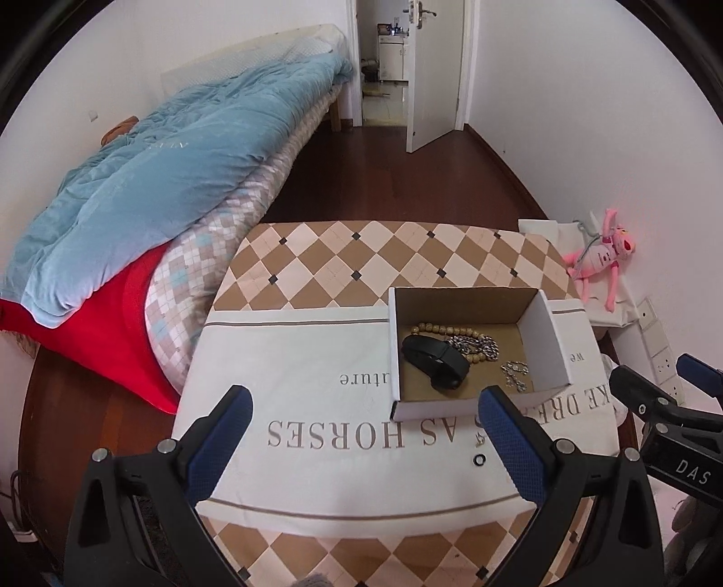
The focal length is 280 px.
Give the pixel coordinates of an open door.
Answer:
[434, 68]

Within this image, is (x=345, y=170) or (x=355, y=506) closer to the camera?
(x=355, y=506)

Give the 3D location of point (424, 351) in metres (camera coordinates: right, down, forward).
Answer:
(0.059, 0.043, 0.268)

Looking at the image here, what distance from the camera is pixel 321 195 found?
131.2cm

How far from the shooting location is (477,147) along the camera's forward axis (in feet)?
5.69

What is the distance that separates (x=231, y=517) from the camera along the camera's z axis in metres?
0.20

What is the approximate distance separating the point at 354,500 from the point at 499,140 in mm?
1952

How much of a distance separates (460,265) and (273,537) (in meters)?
0.42

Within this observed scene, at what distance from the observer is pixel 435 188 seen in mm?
1343

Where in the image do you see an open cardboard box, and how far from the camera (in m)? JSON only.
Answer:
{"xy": [548, 343], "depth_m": 0.253}

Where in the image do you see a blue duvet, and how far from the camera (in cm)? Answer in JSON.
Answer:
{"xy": [157, 180], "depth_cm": 34.0}

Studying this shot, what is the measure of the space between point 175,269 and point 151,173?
18.9 centimetres

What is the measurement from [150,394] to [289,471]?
0.43 metres

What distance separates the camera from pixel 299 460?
24.7 cm

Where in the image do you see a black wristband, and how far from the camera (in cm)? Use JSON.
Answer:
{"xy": [434, 361], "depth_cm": 26.6}

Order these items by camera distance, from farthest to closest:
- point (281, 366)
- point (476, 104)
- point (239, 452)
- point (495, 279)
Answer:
point (476, 104) → point (495, 279) → point (281, 366) → point (239, 452)

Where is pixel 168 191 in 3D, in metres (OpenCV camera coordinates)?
(-0.330, -0.195, 0.353)

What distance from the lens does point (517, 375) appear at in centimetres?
28.8

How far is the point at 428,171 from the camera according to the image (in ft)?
4.76

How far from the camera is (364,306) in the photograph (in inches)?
14.02

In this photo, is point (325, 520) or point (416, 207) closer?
point (325, 520)
